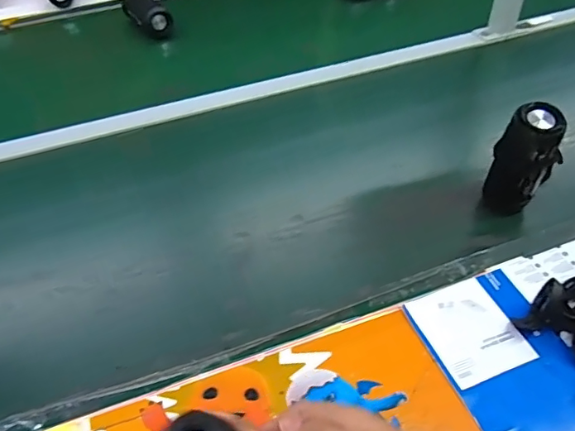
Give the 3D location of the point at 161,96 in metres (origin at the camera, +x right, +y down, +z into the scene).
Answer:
(-0.376, -0.352, 1.537)

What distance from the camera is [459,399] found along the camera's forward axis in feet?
1.644

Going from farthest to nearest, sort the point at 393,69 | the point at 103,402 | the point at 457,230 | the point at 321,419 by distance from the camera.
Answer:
the point at 393,69 > the point at 457,230 > the point at 103,402 > the point at 321,419

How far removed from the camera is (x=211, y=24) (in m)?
1.477

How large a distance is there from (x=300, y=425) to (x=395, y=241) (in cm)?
67.1

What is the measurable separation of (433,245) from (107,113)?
1037 mm

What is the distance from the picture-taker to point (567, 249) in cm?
64.9

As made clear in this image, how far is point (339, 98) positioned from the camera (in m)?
1.253

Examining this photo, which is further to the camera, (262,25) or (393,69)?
(262,25)

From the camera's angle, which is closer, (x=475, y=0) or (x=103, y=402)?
(x=103, y=402)

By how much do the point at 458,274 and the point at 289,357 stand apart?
242mm

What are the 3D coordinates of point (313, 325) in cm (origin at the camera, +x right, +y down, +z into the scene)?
(3.1, 13.0, 57.7)

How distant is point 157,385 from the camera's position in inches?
20.96

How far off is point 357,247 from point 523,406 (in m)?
0.557

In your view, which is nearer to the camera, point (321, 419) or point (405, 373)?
point (321, 419)

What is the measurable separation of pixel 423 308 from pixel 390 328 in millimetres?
47

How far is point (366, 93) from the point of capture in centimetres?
122.4

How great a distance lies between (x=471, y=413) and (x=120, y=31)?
4.362 feet

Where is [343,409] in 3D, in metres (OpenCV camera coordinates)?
(0.045, 0.155, 0.386)

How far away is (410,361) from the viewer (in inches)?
21.19

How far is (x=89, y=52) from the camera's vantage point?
4.642 feet

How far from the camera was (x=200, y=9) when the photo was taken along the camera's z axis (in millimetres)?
1454

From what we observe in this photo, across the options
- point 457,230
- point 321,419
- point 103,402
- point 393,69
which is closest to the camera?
point 321,419
